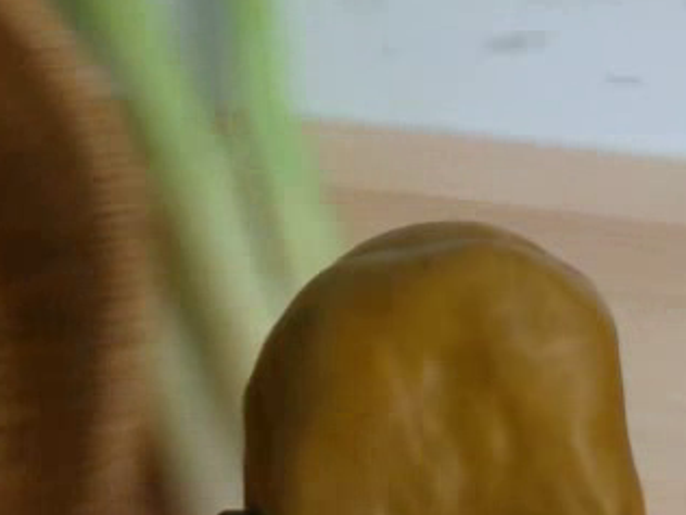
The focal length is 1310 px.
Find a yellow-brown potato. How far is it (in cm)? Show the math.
Pixel: (448, 496)
Edges: (246, 503), (643, 503)
Span in pixels = 643 - 246 = 397 px
Actual span ≈ 4.7 cm
Depth = focal length · actual span / span in pixels = 1310 · 4.7 / 397 = 15.5 cm
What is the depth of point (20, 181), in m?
0.342
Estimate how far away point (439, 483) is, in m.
0.145
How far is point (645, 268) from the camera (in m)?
0.384
